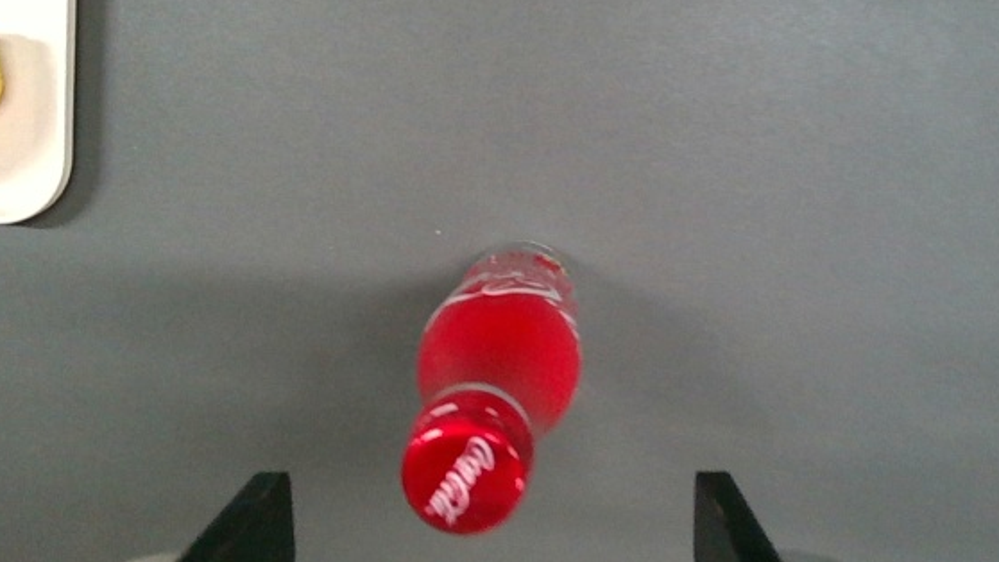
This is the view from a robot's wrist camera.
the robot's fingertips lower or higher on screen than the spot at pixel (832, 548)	higher
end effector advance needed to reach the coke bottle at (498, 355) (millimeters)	29
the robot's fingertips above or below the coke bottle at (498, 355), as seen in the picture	below
